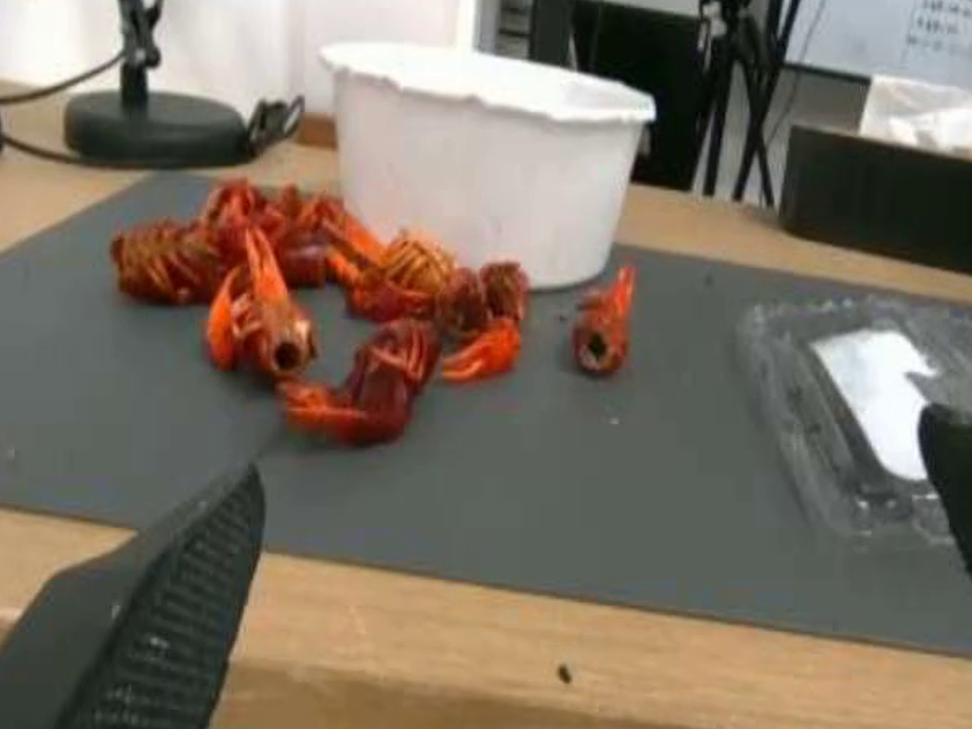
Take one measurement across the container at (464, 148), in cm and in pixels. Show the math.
Real size ≈ 18.5 cm
Edges: (335, 107), (622, 199)
Size in pixels = √((622 - 335)² + (199 - 107)²) = 301 px
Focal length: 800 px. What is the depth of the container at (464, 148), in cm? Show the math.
Depth = focal length × real size / size in pixels = 800 × 18.5 / 301 = 49.2 cm
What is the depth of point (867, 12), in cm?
239.3
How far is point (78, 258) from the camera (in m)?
0.441
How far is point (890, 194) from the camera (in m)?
0.719
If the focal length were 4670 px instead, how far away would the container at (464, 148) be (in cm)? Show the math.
Depth = focal length × real size / size in pixels = 4670 × 18.5 / 301 = 287.0 cm
